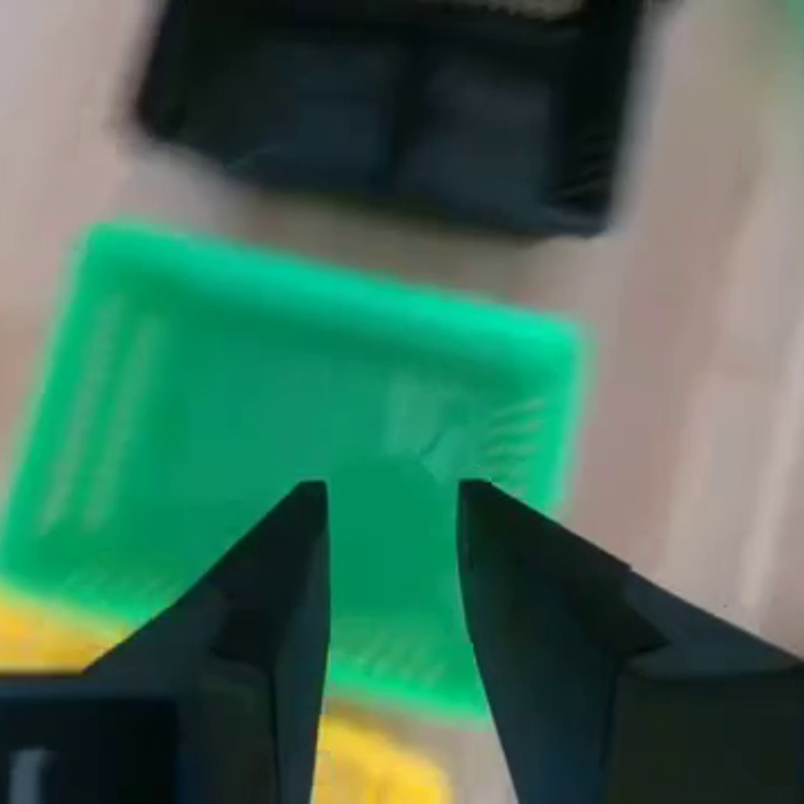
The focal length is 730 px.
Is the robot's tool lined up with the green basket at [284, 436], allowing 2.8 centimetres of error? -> No.
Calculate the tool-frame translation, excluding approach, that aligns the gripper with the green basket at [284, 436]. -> 3.0 centimetres to the left, 6.1 centimetres down.
